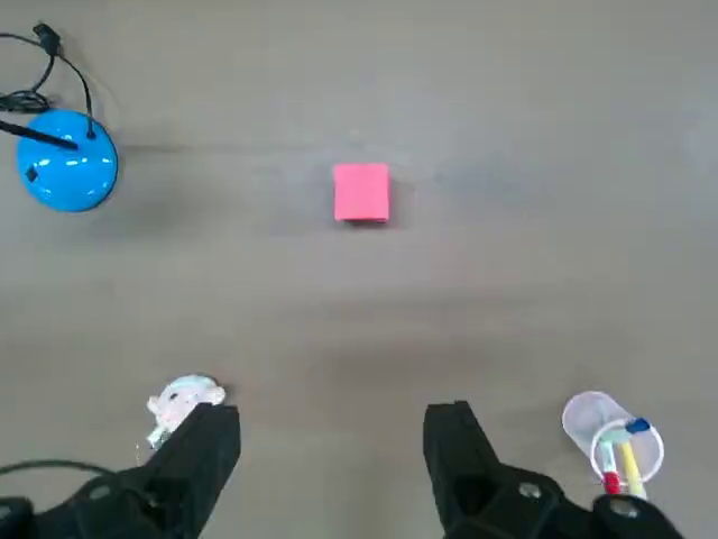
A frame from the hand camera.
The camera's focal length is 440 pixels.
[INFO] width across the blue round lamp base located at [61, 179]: 135 mm
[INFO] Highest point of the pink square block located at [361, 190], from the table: 123 mm
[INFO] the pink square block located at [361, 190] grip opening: 59 mm
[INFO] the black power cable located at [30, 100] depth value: 600 mm
